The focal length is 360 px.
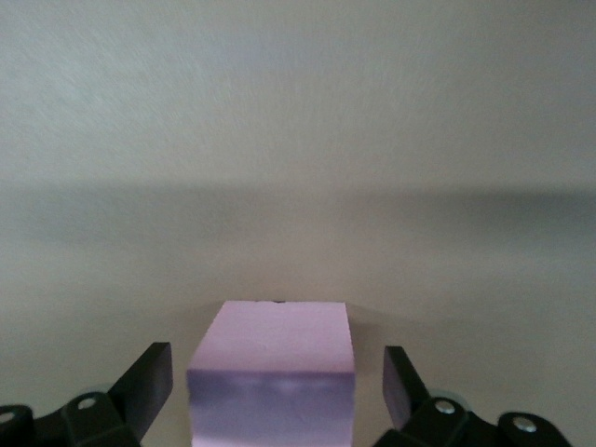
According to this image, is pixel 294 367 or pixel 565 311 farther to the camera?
pixel 565 311

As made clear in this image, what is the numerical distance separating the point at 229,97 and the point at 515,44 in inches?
4.91

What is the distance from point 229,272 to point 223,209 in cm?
3.2

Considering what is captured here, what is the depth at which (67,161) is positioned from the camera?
0.171 meters

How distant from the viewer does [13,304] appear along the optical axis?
7.47 inches

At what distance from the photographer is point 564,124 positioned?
0.517ft

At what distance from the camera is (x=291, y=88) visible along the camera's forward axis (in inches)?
6.26

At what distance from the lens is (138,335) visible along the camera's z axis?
0.626ft

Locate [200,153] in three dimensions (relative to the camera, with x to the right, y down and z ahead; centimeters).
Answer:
(-4.7, -3.5, 16.7)

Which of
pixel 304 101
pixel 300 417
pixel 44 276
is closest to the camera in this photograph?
pixel 300 417

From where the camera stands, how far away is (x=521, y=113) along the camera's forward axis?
15.7 centimetres

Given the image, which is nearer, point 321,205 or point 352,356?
point 352,356

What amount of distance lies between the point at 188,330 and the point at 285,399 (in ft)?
0.282

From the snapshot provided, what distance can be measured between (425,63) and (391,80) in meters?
0.016

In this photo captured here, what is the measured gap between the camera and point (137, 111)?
16.4 cm

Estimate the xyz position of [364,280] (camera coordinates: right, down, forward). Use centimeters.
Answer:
(3.1, 2.6, 17.8)

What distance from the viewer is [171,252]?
0.179 m

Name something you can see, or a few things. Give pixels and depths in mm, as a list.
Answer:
- pale pink block [273, 359]: 128 mm
